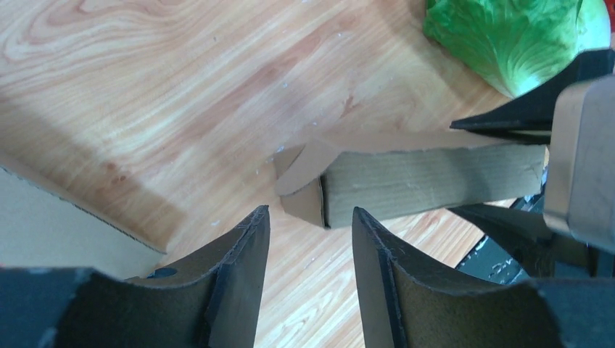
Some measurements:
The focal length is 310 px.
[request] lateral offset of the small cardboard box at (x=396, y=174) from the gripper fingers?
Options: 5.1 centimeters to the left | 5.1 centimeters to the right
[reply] 5.1 centimeters to the right
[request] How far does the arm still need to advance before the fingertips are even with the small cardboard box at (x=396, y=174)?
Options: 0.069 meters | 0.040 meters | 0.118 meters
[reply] 0.040 meters
